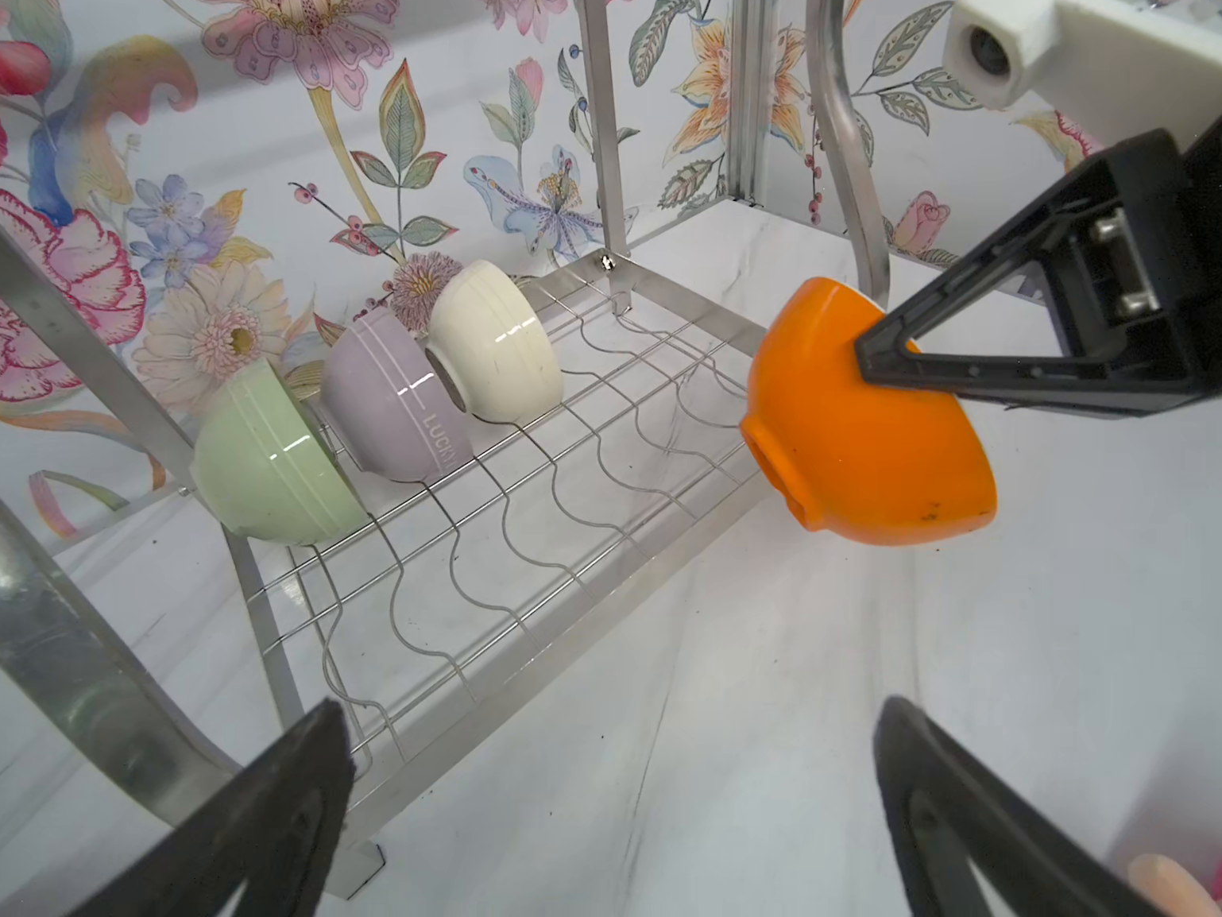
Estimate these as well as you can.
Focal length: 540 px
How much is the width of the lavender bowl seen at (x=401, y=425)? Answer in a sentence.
My estimate is 2.7 inches.
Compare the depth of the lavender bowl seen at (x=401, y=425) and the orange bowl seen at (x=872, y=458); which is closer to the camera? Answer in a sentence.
The orange bowl is the nearer one.
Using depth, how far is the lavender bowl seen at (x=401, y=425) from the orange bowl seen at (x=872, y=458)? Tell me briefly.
Roughly 10.0 inches in a straight line.
